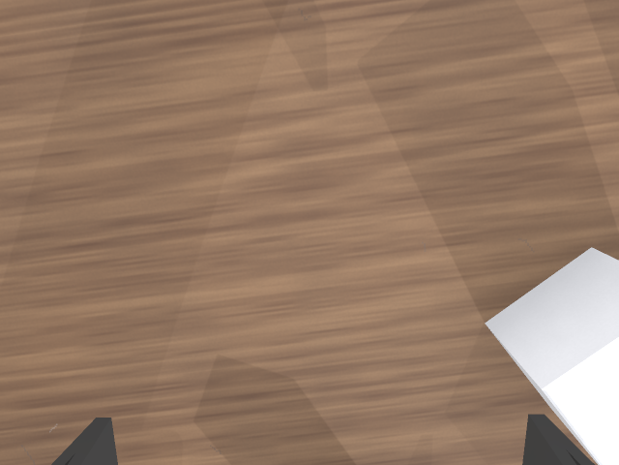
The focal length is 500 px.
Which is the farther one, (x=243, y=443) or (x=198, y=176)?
(x=243, y=443)

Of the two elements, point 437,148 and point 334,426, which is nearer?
point 437,148

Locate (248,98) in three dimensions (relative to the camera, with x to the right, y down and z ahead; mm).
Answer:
(-19, -42, 155)

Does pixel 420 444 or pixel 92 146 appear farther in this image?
pixel 420 444

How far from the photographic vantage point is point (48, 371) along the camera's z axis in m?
0.177

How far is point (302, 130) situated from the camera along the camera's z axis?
0.519 ft

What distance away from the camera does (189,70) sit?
0.153m

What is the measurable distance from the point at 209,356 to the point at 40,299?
6.0 cm

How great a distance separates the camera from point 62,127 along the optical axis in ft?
0.513

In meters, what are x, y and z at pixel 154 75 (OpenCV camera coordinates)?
(-0.048, -0.048, 0.153)

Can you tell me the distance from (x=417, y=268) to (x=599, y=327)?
5.6 centimetres

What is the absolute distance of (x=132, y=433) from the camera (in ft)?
0.602

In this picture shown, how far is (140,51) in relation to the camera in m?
0.152

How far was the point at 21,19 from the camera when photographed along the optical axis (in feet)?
0.488

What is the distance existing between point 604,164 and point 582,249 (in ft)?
0.095

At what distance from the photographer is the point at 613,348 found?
0.428ft
